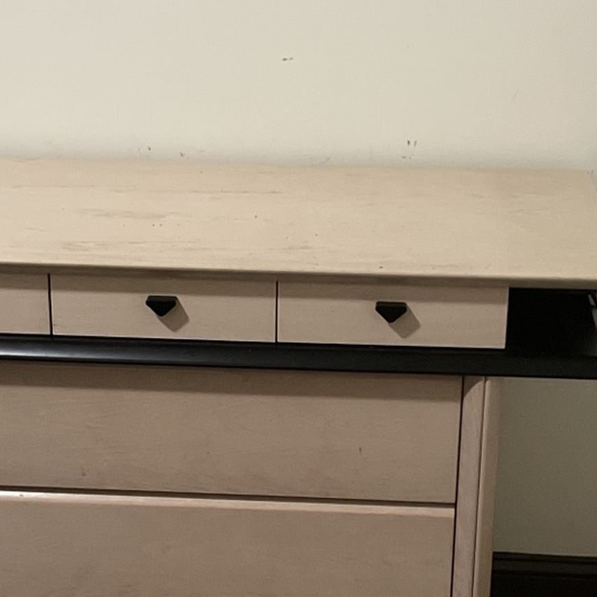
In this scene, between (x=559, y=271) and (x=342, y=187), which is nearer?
(x=559, y=271)

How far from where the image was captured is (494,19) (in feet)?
6.87

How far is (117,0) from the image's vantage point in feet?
6.92

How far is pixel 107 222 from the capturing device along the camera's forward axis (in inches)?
71.7

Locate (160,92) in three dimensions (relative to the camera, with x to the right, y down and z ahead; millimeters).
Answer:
(-211, -313, 2154)

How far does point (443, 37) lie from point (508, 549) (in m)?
0.86

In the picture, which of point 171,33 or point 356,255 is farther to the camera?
point 171,33

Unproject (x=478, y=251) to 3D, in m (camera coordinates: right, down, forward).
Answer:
(0.22, -0.06, 1.73)

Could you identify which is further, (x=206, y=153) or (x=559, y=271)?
(x=206, y=153)

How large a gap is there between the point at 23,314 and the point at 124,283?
0.13 m

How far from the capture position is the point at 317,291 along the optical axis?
5.54 feet

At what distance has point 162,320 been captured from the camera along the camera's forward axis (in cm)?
171

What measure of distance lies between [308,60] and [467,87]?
0.24 m

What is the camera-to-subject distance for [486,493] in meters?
1.77

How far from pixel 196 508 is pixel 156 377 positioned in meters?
0.19

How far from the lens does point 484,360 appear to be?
5.57 feet

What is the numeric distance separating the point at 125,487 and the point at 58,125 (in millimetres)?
646

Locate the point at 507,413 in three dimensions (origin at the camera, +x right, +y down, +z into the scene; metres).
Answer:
(0.34, 0.19, 2.28)

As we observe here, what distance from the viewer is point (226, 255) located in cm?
170

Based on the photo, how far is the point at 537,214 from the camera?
189cm

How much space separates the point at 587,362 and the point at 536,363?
60mm
